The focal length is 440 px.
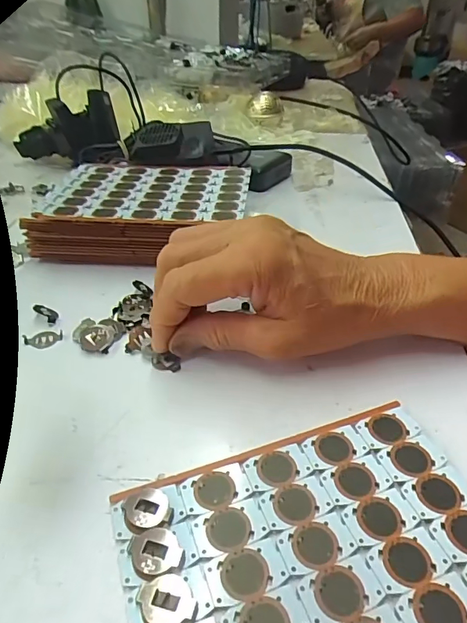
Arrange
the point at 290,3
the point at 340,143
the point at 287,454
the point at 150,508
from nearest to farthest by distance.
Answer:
the point at 150,508, the point at 287,454, the point at 340,143, the point at 290,3

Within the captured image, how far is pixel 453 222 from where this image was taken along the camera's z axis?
71.23 inches

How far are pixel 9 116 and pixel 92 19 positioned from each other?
1.699 feet

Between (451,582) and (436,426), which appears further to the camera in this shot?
(436,426)

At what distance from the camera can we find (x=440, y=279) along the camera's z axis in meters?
0.24

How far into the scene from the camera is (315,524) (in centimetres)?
18.2

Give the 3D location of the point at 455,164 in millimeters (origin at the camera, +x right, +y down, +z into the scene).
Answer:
(529, -350, 1044)

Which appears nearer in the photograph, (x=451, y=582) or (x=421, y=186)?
(x=451, y=582)

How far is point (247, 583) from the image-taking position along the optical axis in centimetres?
16.4

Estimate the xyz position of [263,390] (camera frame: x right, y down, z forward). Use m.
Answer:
(0.017, 0.044, 0.245)

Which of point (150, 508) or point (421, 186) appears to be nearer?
point (150, 508)

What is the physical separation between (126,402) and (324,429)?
0.347ft

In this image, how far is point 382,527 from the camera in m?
0.18

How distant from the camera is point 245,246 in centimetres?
21.5

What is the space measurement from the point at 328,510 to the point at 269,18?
1.79 meters

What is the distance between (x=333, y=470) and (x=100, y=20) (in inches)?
41.70

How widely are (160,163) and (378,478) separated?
0.34 metres

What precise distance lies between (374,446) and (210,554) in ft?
0.30

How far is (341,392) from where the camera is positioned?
0.797ft

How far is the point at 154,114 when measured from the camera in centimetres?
60.7

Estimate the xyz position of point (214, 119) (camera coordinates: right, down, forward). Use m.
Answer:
(-0.027, -0.263, 0.599)

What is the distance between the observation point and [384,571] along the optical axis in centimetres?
16.7

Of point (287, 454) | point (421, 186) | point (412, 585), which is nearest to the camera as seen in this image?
point (412, 585)
